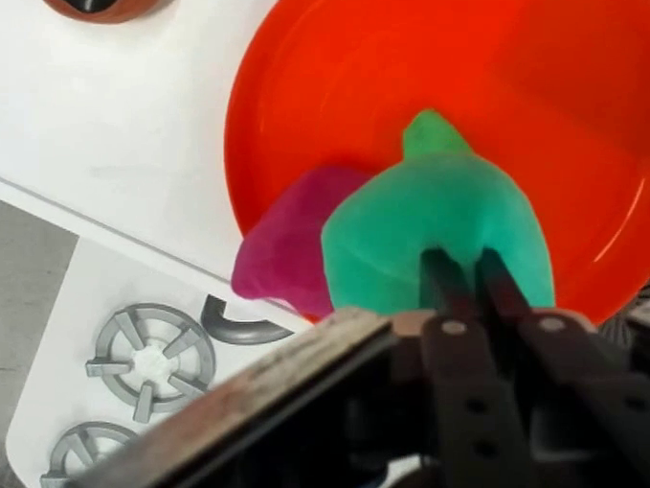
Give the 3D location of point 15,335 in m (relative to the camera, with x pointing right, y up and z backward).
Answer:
(-0.565, -0.166, -1.309)

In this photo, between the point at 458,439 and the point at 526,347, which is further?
the point at 526,347

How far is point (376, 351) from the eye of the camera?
11.9 centimetres

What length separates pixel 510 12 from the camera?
0.865 ft

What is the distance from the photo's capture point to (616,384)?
103 millimetres

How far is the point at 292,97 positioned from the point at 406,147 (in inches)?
2.01

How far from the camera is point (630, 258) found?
0.28 metres

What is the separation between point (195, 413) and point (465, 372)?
0.136 ft

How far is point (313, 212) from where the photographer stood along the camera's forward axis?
0.27 m

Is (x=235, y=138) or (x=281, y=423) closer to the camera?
(x=281, y=423)

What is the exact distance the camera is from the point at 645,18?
0.820 feet

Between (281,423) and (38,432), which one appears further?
(38,432)

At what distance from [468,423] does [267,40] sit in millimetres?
205

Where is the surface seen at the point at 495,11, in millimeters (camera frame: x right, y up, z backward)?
(65, 89, -264)

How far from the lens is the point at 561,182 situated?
0.934 ft

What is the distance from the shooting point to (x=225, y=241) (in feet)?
1.03

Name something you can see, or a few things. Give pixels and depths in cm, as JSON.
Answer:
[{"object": "plushie", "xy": [393, 232], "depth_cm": 17.0}, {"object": "orange plate", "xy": [347, 50], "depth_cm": 27.6}]

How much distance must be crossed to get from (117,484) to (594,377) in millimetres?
69
